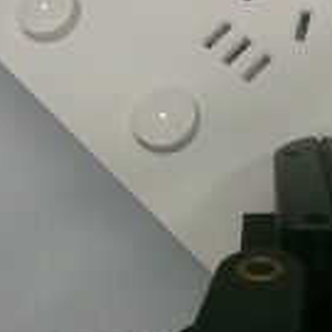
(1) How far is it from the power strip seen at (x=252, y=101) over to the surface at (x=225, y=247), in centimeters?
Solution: Approximately 3.3 centimeters.
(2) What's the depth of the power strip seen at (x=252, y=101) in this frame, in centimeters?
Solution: It's roughly 12.0 centimeters from the lens.
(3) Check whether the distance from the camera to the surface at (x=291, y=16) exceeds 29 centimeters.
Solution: Nope.
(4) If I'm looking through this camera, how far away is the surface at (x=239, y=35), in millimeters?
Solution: 127 millimeters.
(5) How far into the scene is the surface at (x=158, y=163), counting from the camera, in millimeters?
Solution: It's about 122 millimeters away.
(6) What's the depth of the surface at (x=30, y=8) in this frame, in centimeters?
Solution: Around 14.6 centimeters.
